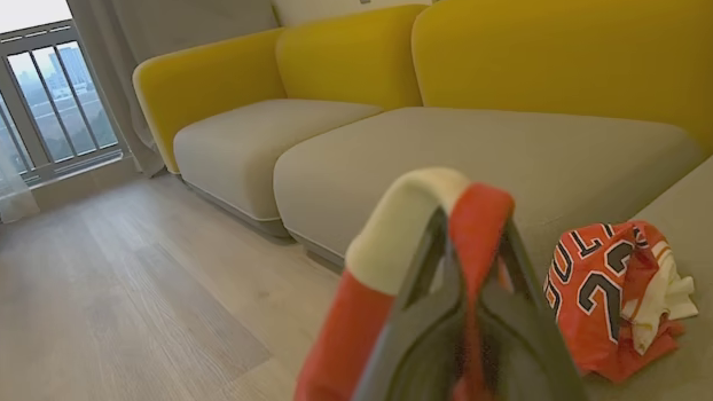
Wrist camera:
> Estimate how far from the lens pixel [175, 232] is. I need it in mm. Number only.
2477
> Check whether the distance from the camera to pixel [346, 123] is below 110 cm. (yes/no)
no
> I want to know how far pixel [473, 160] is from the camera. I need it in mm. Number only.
1169
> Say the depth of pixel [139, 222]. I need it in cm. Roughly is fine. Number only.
275
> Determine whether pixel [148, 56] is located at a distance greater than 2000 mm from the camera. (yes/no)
yes
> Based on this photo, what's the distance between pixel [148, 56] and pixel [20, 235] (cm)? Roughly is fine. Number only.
116
